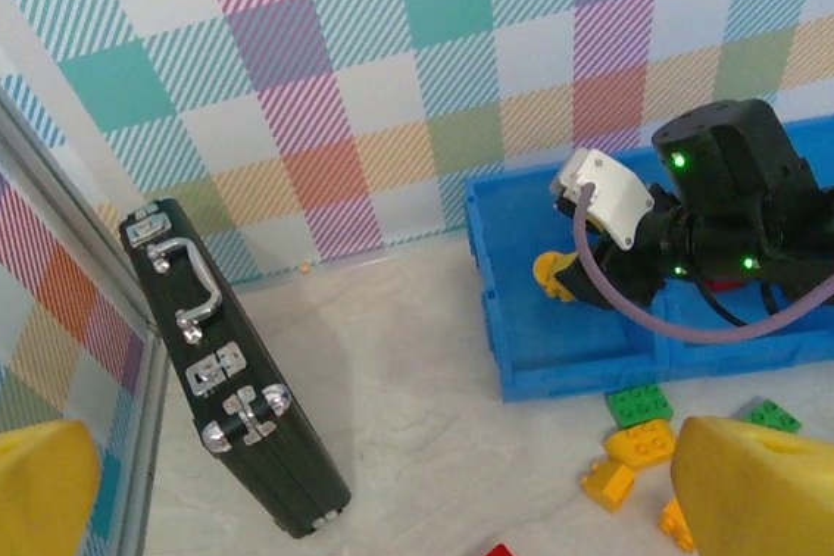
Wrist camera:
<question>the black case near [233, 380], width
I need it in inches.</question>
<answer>approximately 2.5 in</answer>
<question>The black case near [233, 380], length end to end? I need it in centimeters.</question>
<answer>approximately 34.2 cm</answer>
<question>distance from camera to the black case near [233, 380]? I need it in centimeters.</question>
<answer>approximately 40.7 cm</answer>
